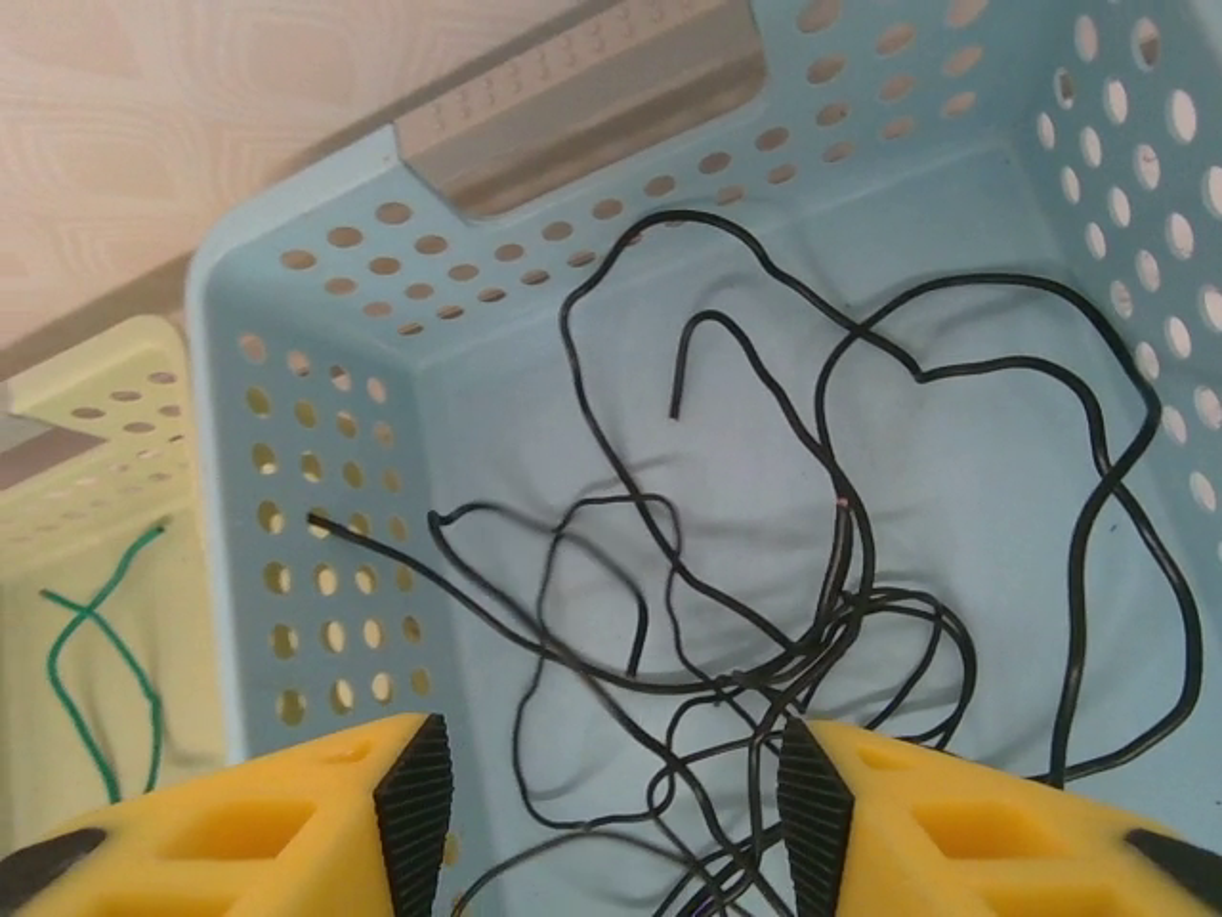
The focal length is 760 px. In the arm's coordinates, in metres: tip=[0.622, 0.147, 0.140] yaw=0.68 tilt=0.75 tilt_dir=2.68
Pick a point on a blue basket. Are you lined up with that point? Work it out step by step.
Blue basket: pixel (344, 440)
Spot straight below the gripper: (771, 686)
Gap right in the picture ≈ -0.109 m
Gap up in the picture ≈ 0.066 m
Picture right, in the arm's axes = (cos(yaw), sin(yaw)) = (cos(0.68), sin(0.68)) = (0.778, 0.629)
Picture up, in the arm's axes = (-sin(yaw), cos(yaw)) = (-0.629, 0.778)
Move = gap right * picture right + gap up * picture up = -0.109 * (0.778, 0.629) + 0.066 * (-0.629, 0.778) = (-0.126, -0.017) m
Target = tip + move = (0.622, 0.147) + (-0.126, -0.017) = (0.496, 0.130) m
Length of the move = sqrt((-0.126)^2 + (-0.017)^2) = 0.127 m
Lined up (within 0.02 m)? 0.127 >= 0.02, so no
